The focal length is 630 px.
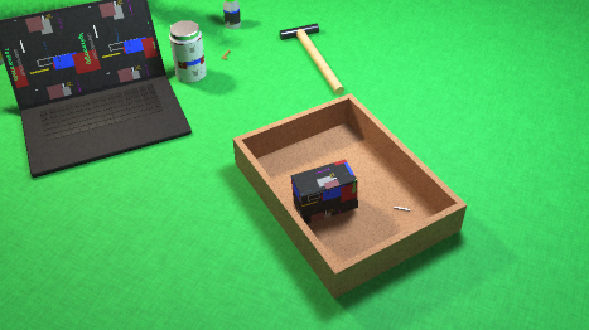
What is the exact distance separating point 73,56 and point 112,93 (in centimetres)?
12.5

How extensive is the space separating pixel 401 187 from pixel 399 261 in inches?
7.72

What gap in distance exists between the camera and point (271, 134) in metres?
1.36

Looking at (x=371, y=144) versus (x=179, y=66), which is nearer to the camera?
(x=371, y=144)

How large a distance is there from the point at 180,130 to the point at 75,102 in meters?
0.28

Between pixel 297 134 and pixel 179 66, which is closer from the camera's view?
pixel 297 134

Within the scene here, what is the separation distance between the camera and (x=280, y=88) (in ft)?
5.16

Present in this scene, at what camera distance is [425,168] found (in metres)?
1.26

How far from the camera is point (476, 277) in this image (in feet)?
3.81

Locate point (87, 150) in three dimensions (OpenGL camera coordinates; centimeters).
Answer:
(-45.0, 3.3, -140.5)

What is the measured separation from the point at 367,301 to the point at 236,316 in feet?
0.76

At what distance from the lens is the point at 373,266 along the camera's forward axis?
3.747ft

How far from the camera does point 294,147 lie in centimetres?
141.3

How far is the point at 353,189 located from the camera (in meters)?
1.23

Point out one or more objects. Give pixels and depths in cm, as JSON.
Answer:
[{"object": "box", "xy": [324, 192], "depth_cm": 120.3}, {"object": "hammer", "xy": [313, 53], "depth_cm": 163.9}, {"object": "jar", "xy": [187, 51], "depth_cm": 151.7}]

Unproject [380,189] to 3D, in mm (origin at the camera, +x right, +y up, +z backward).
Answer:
(182, -52, -1319)

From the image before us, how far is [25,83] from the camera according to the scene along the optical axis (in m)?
1.49
